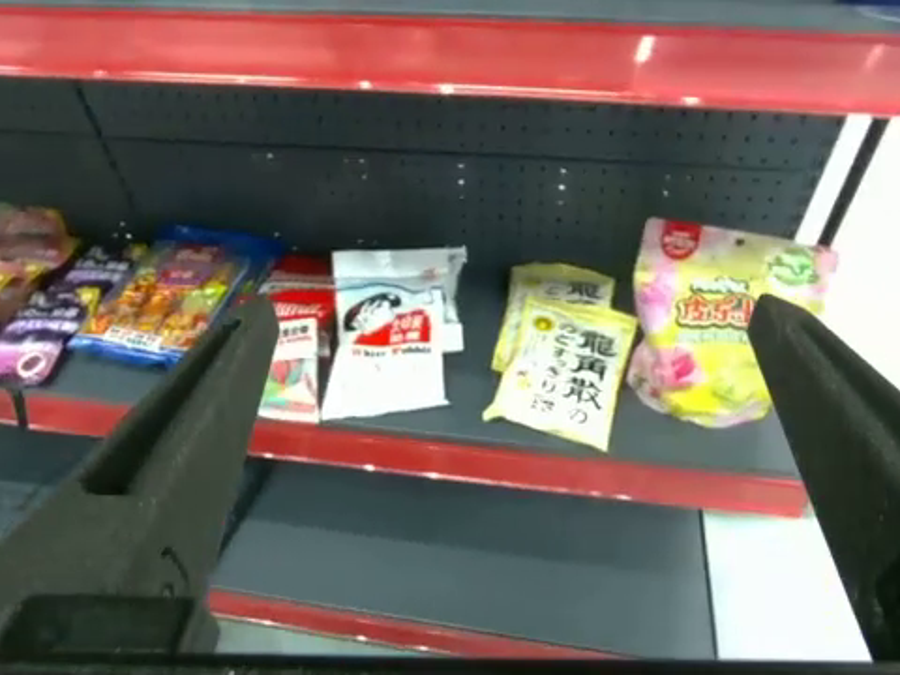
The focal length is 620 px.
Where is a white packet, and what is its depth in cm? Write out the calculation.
Location: (387, 366)
Opposite edges: (336, 350), (439, 346)
Size in pixels = sqrt((439 - 336)^2 + (350 - 346)^2) = 103 px
Physical size: about 11.7 cm
Distance from the camera = focal length * physical size / size in pixels = 620 * 11.7 / 103 = 70.4 cm
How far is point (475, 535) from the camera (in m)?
1.009
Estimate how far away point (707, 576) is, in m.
0.973
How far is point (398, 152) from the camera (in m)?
0.764
